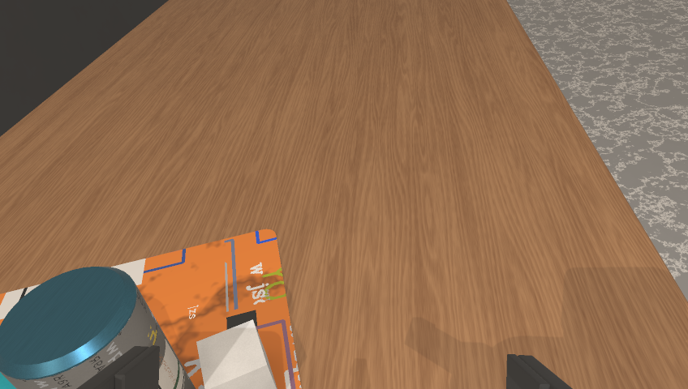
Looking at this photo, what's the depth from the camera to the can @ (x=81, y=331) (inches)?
I'd estimate 8.6 in.
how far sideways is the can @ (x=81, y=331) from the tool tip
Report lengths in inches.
Roughly 4.5 in left.
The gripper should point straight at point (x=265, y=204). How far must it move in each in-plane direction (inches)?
Move 2.8 in left and 1.6 in up.
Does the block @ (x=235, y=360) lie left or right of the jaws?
I'm going with left.
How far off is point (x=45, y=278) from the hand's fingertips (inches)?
It measures 16.2 in.
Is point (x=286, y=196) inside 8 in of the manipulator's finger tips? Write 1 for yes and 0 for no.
0
